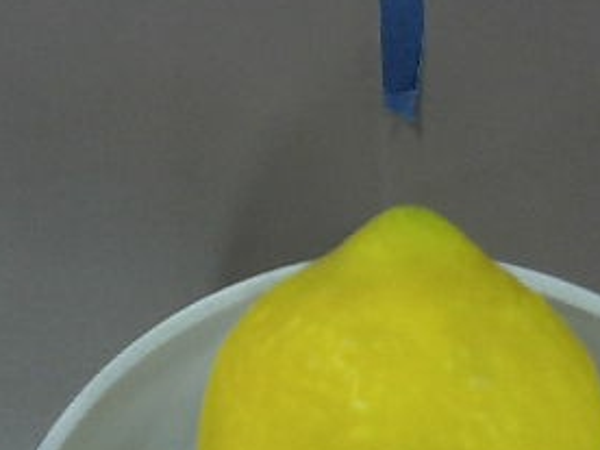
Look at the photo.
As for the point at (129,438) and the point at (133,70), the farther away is the point at (133,70).
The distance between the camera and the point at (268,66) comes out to 23.4 cm.
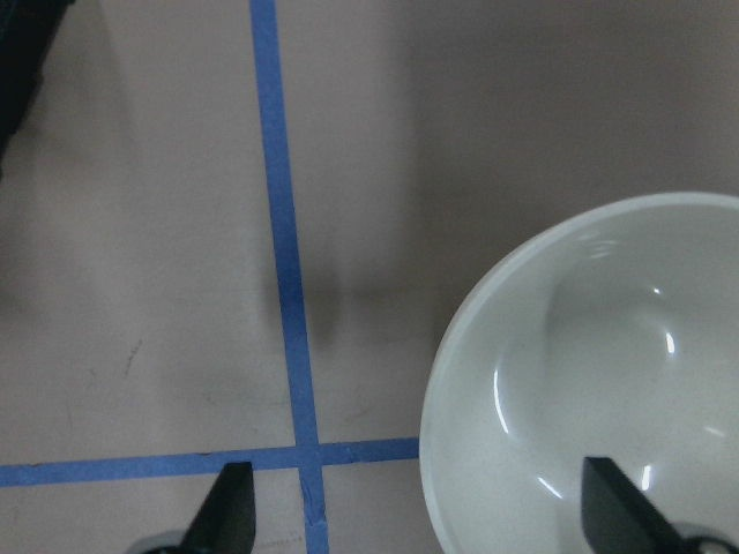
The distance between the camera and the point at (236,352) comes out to 22.5 cm.
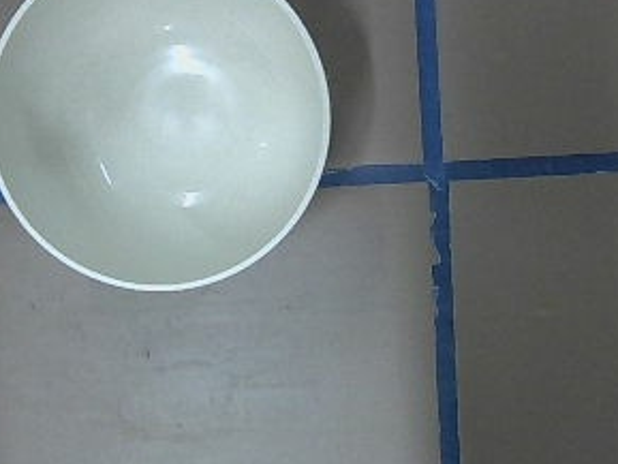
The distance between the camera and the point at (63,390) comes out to 51.6 cm.
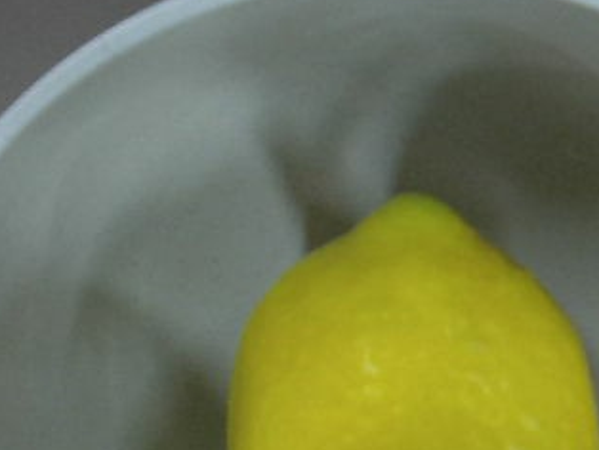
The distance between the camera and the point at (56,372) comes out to 16.2 cm.
